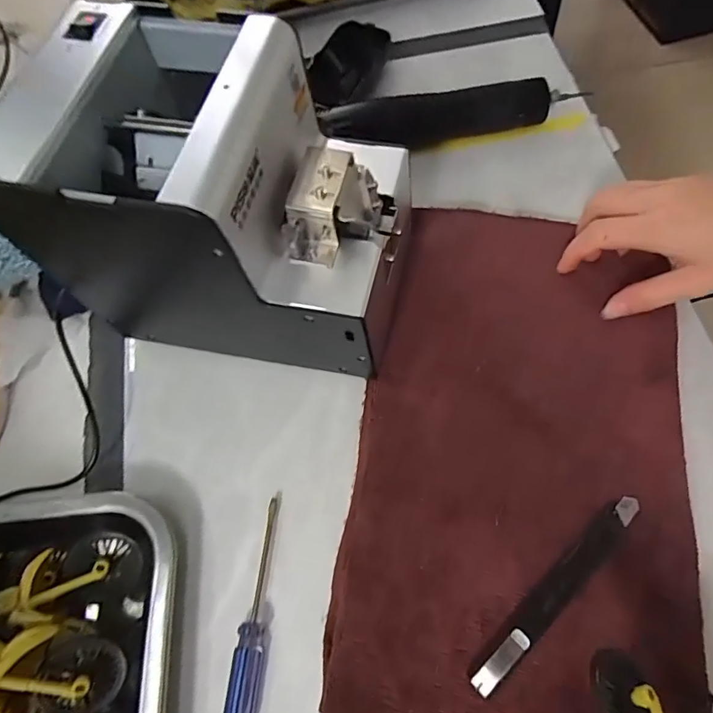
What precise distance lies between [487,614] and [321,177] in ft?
0.824

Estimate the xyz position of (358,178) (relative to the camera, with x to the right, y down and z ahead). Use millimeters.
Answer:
(4, -96, 269)

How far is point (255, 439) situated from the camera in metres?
0.317

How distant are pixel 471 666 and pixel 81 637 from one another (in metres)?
0.201

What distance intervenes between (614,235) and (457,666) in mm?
265

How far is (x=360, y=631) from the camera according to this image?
23.2 centimetres

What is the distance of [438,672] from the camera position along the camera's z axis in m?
0.223

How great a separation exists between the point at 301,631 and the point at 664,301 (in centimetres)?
29.7

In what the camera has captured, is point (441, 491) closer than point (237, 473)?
Yes

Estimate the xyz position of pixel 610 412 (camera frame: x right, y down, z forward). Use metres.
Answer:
(0.160, 0.036, 0.273)

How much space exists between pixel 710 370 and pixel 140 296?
364 millimetres

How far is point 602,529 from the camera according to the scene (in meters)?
0.241

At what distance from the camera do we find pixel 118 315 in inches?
12.81

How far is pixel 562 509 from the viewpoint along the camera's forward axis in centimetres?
25.5

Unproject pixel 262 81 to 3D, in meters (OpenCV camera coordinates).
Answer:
(-0.043, -0.131, 0.247)

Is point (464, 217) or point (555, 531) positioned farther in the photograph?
point (464, 217)

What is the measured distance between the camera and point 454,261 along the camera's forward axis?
0.338 meters

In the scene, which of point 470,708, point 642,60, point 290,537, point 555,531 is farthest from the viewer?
point 642,60

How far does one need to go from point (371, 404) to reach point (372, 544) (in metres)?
0.085

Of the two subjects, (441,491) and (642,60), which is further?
(642,60)

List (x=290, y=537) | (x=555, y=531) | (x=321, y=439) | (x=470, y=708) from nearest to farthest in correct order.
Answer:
(x=470, y=708) < (x=555, y=531) < (x=290, y=537) < (x=321, y=439)

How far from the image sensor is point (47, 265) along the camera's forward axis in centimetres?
28.3

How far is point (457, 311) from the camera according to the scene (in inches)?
12.60
